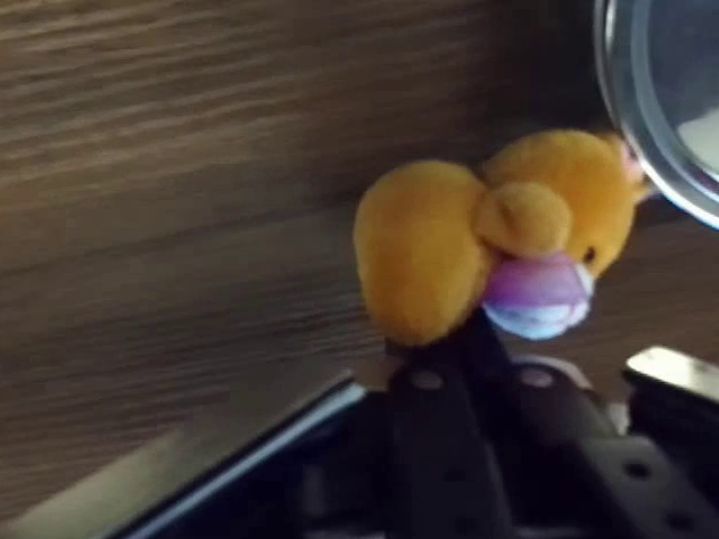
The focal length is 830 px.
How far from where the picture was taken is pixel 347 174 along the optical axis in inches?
8.00

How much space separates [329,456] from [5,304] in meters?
0.124

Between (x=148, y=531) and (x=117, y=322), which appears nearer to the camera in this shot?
(x=148, y=531)

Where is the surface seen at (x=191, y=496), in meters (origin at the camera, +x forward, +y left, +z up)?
(0.098, 0.020, -0.027)

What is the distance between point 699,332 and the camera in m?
0.249

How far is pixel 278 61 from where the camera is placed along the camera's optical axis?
18.5cm

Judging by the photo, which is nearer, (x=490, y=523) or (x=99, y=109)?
(x=490, y=523)

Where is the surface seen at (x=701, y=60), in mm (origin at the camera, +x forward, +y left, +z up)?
(179, -71, 44)

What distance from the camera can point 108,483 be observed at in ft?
0.329

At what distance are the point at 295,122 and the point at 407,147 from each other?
2.8cm

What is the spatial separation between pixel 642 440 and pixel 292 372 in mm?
137

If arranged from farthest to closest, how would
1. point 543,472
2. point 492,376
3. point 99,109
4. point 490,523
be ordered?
point 99,109 > point 492,376 > point 543,472 > point 490,523

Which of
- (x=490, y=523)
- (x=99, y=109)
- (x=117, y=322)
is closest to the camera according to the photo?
(x=490, y=523)

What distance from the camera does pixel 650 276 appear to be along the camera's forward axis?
23.6cm

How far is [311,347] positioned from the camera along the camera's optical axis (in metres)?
0.229

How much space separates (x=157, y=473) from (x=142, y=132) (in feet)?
0.346

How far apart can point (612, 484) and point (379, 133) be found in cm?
11.9

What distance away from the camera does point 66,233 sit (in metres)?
0.198

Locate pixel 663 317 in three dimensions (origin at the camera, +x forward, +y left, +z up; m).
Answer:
(0.244, -0.086, -0.014)

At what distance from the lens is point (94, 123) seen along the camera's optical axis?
185 mm

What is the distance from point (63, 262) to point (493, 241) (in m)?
0.112

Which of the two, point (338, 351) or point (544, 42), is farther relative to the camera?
point (338, 351)

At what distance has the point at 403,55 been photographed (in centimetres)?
19.0
